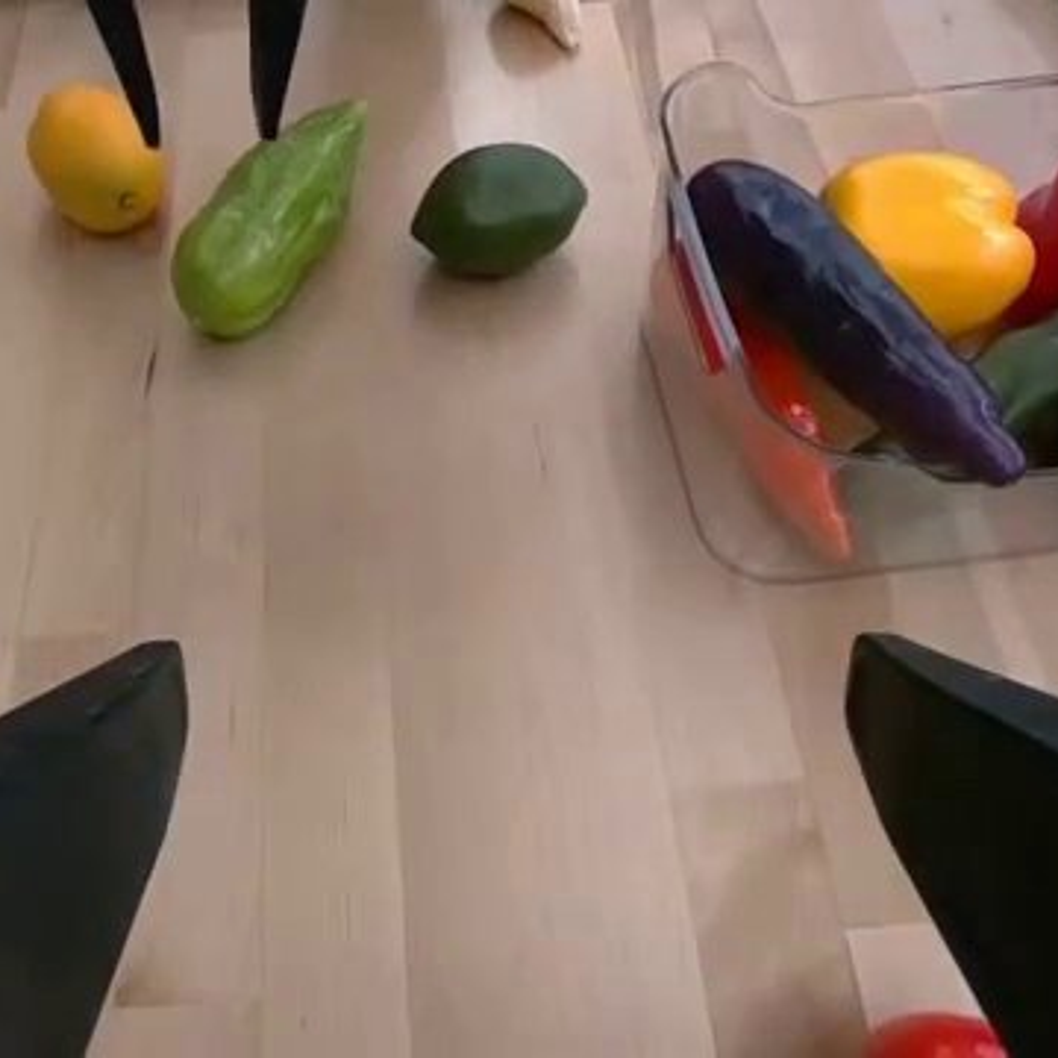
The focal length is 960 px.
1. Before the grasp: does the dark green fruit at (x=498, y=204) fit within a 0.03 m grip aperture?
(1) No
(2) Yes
(1) No
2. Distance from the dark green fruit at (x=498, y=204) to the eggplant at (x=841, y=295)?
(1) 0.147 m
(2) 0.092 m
(1) 0.147 m
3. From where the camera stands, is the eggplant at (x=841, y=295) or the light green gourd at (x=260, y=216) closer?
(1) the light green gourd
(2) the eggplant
(2) the eggplant
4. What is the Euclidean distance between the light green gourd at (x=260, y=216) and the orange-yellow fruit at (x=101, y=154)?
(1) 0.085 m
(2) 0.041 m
(1) 0.085 m
